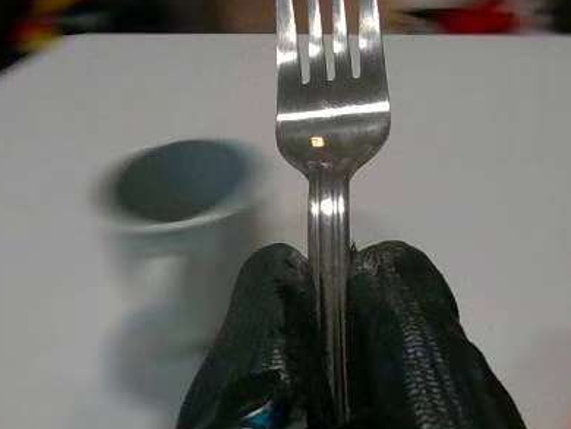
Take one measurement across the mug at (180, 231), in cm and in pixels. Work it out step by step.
Physical size ≈ 9.5 cm
Edge pixels: (180, 141), (180, 347)
Apparent size = 347 - 141 = 206 px
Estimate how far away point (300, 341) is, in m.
0.069
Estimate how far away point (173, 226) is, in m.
0.240
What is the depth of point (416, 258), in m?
0.089
